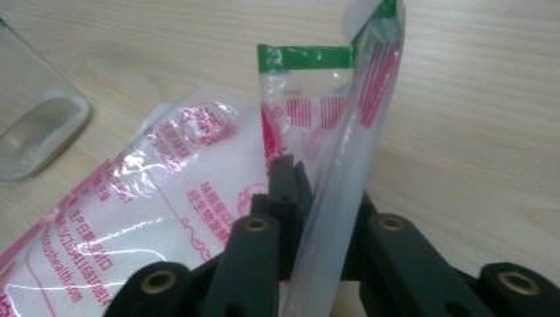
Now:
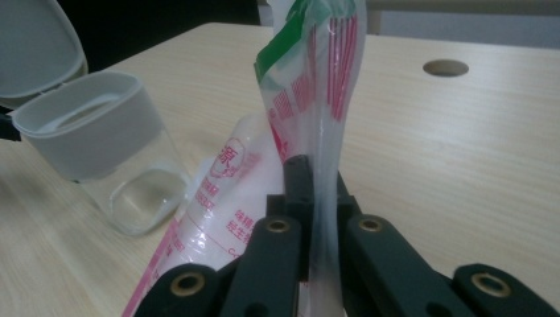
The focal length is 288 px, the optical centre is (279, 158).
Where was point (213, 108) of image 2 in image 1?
[126, 14]
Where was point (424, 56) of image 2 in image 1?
out of view
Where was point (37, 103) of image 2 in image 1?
out of view
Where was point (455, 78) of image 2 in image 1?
out of view
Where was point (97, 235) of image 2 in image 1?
out of view
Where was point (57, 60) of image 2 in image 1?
out of view
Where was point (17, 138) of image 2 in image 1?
out of view
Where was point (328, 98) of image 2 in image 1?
moved
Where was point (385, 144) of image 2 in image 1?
[335, 29]
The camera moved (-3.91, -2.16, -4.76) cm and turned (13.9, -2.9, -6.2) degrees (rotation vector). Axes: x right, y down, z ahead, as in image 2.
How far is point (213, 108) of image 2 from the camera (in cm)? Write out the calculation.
Same point in image 1: (126, 14)
Lens distortion: small
Corrected for the turn = (126, 14) rotated by (-13.9, 2.9, 6.2) degrees = (168, 83)
Disparity in x = 168 - 213 = -45 px
Pixels from centre = 168 - 279 = -111 px
Depth = (focal length * move right - pixels from centre * move ahead) / disparity = (288 * (-3.91) - (-111) * (-4.76)) / (-45) = (-1126.08 - 528.36) / (-45) = -1654.44 / (-45) = 36.8 cm
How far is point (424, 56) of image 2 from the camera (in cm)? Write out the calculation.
Same point in image 1: out of view, so can't triangulate
Depth by eye ≈ 37.5 cm
